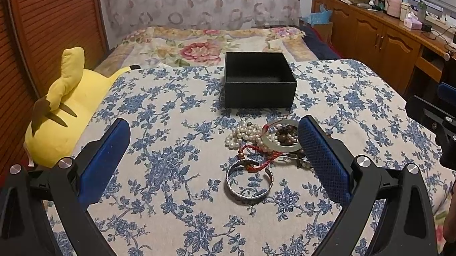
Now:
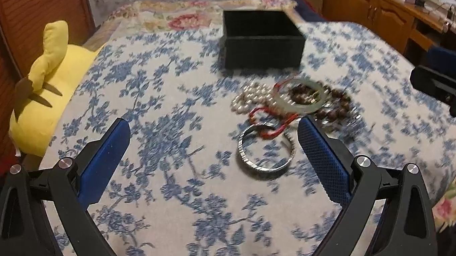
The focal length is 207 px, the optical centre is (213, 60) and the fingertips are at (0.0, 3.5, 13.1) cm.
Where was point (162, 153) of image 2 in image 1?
[164, 178]
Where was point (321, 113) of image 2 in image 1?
[302, 152]
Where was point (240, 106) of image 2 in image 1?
[232, 143]
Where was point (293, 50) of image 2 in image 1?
[285, 93]
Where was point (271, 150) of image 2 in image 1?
[254, 181]
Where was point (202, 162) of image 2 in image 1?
[196, 187]
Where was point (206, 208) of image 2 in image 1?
[195, 222]
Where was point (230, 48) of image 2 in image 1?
[228, 90]
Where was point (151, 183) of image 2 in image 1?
[153, 200]
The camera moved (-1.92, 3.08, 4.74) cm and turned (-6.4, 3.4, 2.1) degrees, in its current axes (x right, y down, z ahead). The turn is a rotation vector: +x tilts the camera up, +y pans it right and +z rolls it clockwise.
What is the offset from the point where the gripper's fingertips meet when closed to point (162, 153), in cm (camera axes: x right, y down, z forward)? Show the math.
Same point in image 1: (164, 178)
Lens distortion: too large to triangulate
Estimated depth ≈ 20.6 cm
Right of the camera ≈ -5.6 cm
Down from the camera ≈ 10.2 cm
Offset = (right, down, depth) - fingertips = (-5.6, 10.2, 20.6) - (0.0, 3.5, 13.1) = (-5.6, 6.7, 7.5) cm
Between the fingers? no
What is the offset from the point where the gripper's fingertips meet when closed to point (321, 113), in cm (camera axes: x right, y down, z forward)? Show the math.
Same point in image 1: (302, 152)
Lens distortion: large, but it has little effect on this depth
With the camera's turn undone = (302, 152) rotated by (6.4, -3.4, -2.1) degrees = (287, 121)
Disparity in x = 287 - 321 = -34 px
Pixels from centre = 287 - 213 = 74 px
Depth = (focal length × move right - pixels from centre × move ahead) / disparity = (207 × (-1.92) - 74 × 4.74) / (-34) = (-397.44 - 350.76) / (-34) = -748.2 / (-34) = 22.0 cm
Right of the camera ≈ 13.0 cm
Down from the camera ≈ 6.4 cm
Offset = (right, down, depth) - fingertips = (13.0, 6.4, 22.0) - (0.0, 3.5, 13.1) = (13.0, 2.9, 8.9) cm
Between the fingers? no
